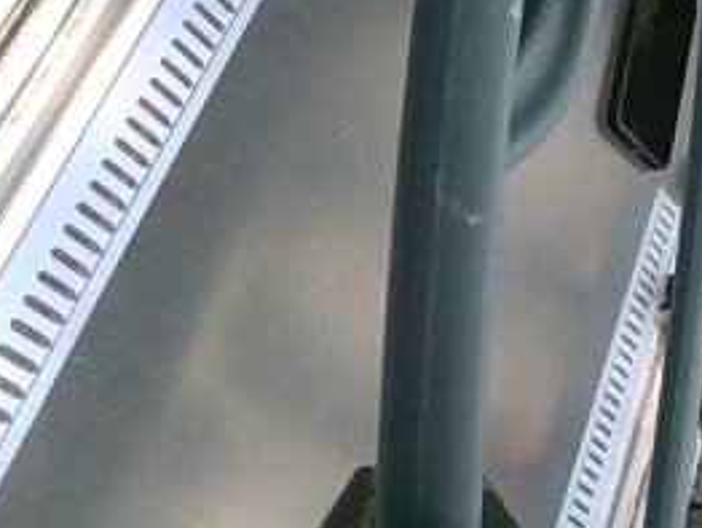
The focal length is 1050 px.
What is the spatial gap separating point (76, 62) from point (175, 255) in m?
0.088

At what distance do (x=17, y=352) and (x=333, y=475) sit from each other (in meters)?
0.172

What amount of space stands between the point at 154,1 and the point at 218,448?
0.196 meters

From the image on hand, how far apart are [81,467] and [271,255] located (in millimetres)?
364

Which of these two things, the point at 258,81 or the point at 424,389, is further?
the point at 258,81

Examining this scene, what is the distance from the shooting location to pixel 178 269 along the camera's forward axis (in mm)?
461

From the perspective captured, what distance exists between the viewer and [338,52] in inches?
21.09

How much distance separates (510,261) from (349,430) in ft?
0.527

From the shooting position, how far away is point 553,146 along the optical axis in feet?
2.149

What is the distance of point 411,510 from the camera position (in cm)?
9.3

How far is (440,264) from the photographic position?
9.2cm

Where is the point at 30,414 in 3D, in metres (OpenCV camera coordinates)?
(-0.122, 0.058, 0.410)

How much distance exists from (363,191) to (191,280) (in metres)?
0.116

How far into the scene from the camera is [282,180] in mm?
504

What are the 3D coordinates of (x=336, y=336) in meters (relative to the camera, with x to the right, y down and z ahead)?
(-0.006, 0.036, 0.520)

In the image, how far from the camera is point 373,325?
53.7 cm

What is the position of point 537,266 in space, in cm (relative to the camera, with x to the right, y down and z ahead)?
(11.5, 0.2, 63.7)

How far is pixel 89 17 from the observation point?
0.441 meters

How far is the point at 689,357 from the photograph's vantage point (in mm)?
178
